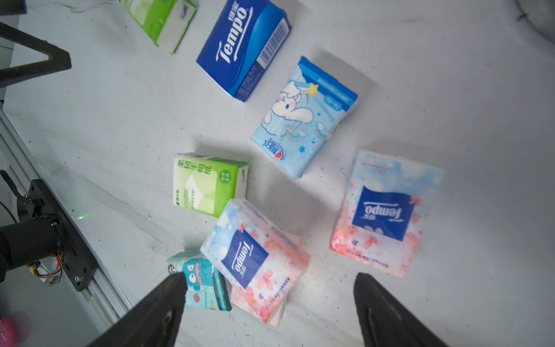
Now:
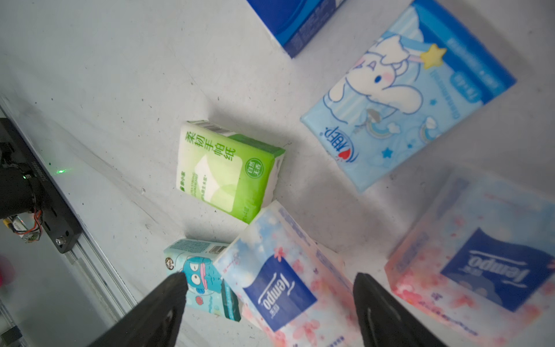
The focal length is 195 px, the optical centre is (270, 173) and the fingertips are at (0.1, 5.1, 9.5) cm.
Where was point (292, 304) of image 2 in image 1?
[253, 262]
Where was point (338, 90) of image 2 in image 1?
[268, 116]
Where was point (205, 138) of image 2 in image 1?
[191, 162]
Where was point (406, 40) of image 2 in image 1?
[297, 82]
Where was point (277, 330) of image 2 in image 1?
[246, 286]
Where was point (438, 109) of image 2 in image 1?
[322, 117]
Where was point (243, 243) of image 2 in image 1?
[218, 226]
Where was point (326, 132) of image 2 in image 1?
[265, 143]
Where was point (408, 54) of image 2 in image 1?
[299, 90]
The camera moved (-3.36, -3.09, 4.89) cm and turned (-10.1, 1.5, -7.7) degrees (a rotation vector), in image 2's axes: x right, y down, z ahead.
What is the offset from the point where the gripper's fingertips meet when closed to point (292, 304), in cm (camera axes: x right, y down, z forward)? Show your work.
In image 1: (253, 262)
Lens distortion: small
Corrected for the turn = (253, 262) rotated by (10.1, -1.5, 7.7) degrees = (240, 220)
Disparity in y = 220 − 304 = -84 px
Pixels from centre = 220 − 173 = 47 px
Depth = (focal length × move down − pixels from centre × move ahead) / disparity = (195 × (-3.09) − 47 × 4.89) / (-84) = (-602.55 − 229.83) / (-84) = -832.38 / (-84) = 9.9 cm
Right of the camera ≈ 1.1 cm
Down from the camera ≈ 6.2 cm
From the fingertips = (right, down, depth) − fingertips = (1.1, 6.2, 9.9) − (0.1, 5.1, 9.5) = (1.0, 1.1, 0.4) cm
If I closed now, would that point be between the fingertips? maybe
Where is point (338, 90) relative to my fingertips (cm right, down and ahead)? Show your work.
In image 1: (268, 116)
Lens distortion: small
Corrected for the turn = (268, 116) rotated by (10.1, -1.5, 7.7) degrees = (273, 76)
Disparity in x = 273 − 338 = -65 px
Pixels from centre = 273 − 270 = 3 px
Depth = (focal length × move right − pixels from centre × move ahead) / disparity = (195 × (-3.36) − 3 × 4.89) / (-65) = (-655.2 − 14.67) / (-65) = -669.87 / (-65) = 10.3 cm
Right of the camera ≈ 3.7 cm
Down from the camera ≈ -4.1 cm
From the fingertips = (right, down, depth) − fingertips = (3.7, -4.1, 10.3) − (0.1, 5.1, 9.5) = (3.6, -9.2, 0.8) cm
If I closed now, would that point be between the fingertips? no
